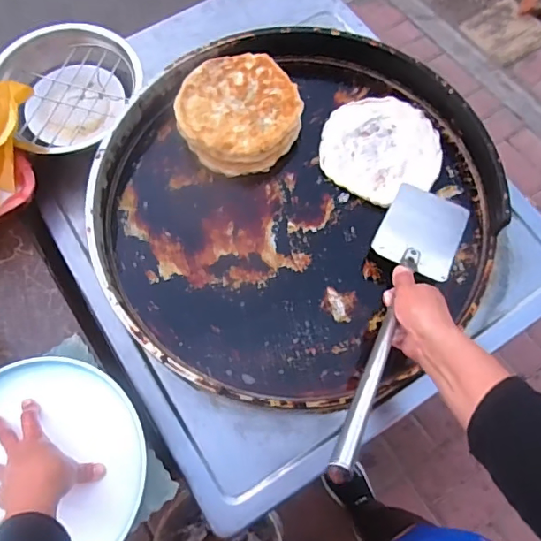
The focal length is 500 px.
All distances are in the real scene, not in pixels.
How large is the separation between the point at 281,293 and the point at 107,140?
318 mm

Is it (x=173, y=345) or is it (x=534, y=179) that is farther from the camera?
(x=534, y=179)

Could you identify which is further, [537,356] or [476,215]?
[537,356]

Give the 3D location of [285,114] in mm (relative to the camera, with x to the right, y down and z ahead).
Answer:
(22, -220, 707)

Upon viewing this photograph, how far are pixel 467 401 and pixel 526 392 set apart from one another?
0.048 m

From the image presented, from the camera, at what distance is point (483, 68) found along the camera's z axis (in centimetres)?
182.0

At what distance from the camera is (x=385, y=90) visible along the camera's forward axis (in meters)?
0.771

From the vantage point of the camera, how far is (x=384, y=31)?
1.780 metres

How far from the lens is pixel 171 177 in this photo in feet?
2.396

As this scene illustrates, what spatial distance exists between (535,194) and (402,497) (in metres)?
1.078

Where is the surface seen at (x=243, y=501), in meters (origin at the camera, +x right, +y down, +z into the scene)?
(-0.033, 0.280, 0.606)

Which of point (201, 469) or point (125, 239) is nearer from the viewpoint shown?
point (201, 469)

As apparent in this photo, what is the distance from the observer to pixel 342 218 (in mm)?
699

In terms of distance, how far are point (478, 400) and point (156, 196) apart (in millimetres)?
497

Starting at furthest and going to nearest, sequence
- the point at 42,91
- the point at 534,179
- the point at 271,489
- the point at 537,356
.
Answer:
the point at 534,179, the point at 537,356, the point at 42,91, the point at 271,489

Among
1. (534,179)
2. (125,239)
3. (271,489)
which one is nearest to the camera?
(271,489)

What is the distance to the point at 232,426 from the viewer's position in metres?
0.638

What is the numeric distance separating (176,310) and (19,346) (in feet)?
0.699

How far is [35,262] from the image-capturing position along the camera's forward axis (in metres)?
0.703

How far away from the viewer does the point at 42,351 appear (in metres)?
0.649

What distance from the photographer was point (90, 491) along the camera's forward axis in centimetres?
55.8

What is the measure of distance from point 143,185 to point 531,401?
55.8 centimetres

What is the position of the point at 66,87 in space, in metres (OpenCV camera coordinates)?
(-0.321, -0.289, 0.789)
